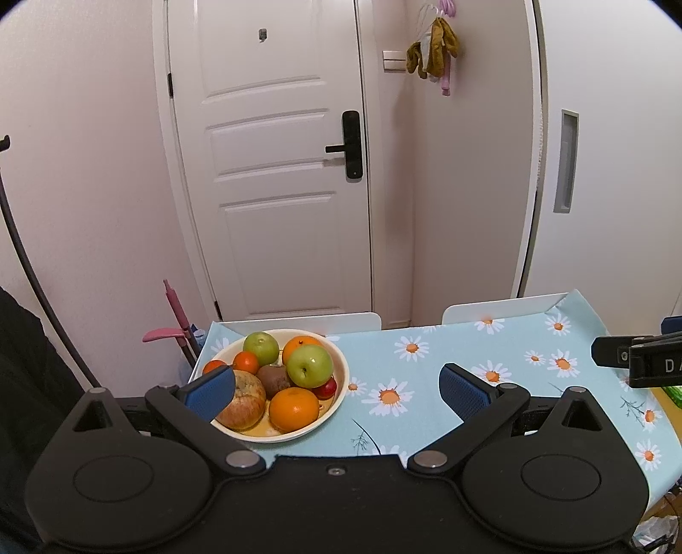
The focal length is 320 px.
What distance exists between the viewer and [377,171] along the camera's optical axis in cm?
121.6

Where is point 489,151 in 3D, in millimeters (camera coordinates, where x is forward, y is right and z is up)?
(585, 330, 312)

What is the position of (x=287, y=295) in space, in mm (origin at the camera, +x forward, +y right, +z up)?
(1512, -238, -2)

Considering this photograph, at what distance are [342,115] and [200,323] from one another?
113.7 cm

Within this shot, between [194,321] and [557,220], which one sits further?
[194,321]

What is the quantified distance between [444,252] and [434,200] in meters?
0.188

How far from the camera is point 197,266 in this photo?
4.575 feet

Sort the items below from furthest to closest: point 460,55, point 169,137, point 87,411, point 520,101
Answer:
point 169,137
point 460,55
point 520,101
point 87,411

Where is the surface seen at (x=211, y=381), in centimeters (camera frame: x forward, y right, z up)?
(12.1, -5.2, -3.6)

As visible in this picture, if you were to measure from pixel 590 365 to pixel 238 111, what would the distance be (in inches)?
53.03

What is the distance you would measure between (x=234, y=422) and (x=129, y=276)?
2.720ft

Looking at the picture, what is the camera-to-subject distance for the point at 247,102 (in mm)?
1048

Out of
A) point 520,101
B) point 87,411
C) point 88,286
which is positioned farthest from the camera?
point 88,286

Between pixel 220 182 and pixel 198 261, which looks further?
pixel 198 261

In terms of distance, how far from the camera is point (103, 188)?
0.730 m

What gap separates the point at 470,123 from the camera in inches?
25.02

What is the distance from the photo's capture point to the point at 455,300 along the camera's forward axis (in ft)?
3.068

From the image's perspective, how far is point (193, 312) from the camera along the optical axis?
1381 millimetres

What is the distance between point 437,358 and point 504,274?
0.291m

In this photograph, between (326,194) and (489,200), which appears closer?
(489,200)

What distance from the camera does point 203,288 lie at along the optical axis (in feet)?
4.790

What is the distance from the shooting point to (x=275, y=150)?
116.0 centimetres

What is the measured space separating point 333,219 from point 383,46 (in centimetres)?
77.1
